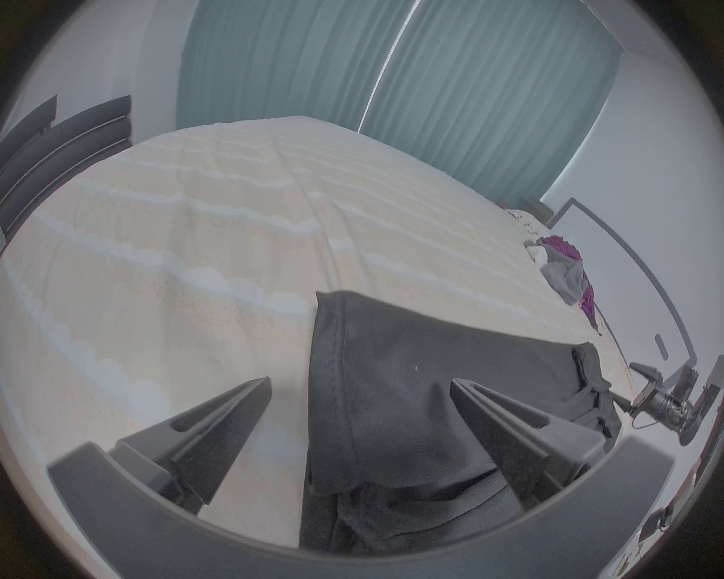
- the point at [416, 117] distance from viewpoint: 1038mm
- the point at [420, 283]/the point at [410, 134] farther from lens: The point at [410, 134]
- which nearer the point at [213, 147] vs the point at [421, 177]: The point at [213, 147]
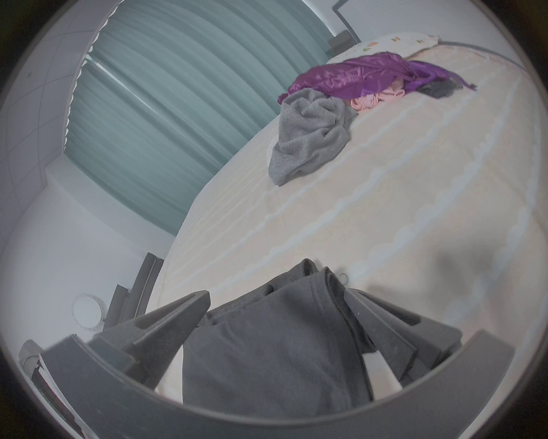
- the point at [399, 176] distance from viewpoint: 134mm
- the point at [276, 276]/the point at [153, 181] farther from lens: The point at [153, 181]
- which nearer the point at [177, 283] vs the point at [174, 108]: The point at [177, 283]
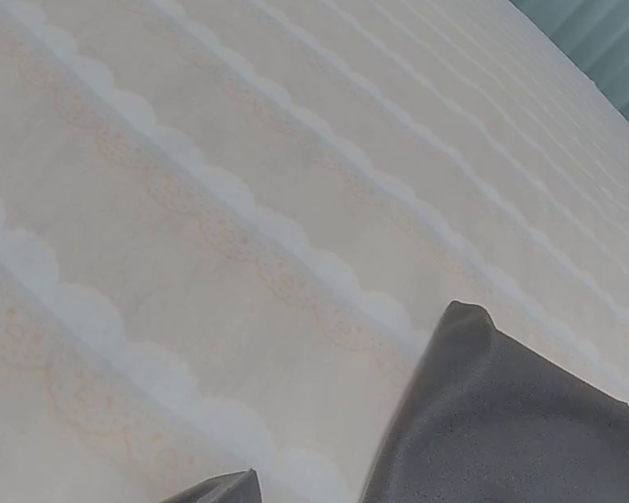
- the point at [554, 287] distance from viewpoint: 250mm
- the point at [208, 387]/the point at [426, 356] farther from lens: The point at [426, 356]
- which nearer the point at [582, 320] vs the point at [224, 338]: The point at [224, 338]
